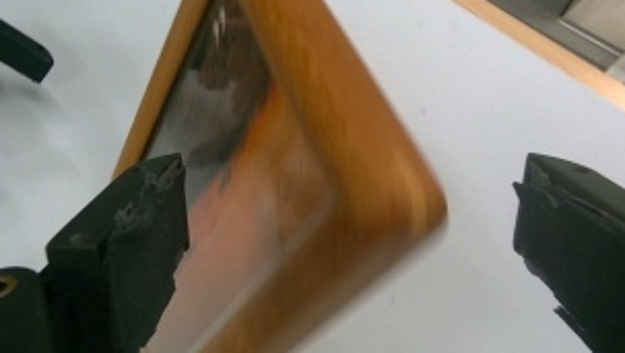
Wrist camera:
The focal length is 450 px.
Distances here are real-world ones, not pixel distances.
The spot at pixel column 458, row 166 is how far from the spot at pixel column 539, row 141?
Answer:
~0.071 metres
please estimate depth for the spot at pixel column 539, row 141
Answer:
~0.317 metres
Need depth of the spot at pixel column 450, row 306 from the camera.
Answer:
~0.240 metres
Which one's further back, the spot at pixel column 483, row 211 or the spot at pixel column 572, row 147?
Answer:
The spot at pixel column 572, row 147
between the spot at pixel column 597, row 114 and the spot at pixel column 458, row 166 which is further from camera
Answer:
The spot at pixel column 597, row 114
